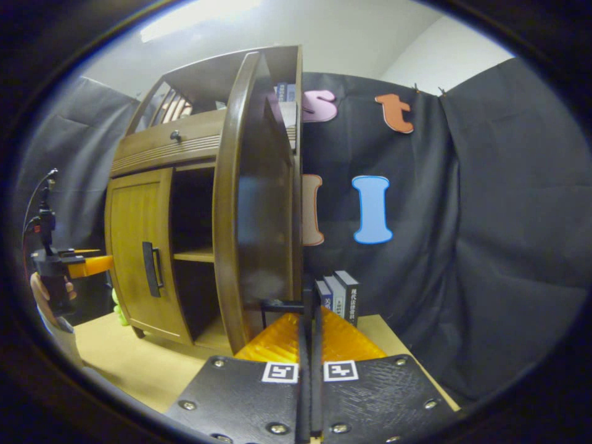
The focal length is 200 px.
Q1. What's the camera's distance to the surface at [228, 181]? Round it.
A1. 10 centimetres.

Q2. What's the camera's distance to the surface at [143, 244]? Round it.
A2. 33 centimetres.

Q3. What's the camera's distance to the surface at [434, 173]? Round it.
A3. 66 centimetres.

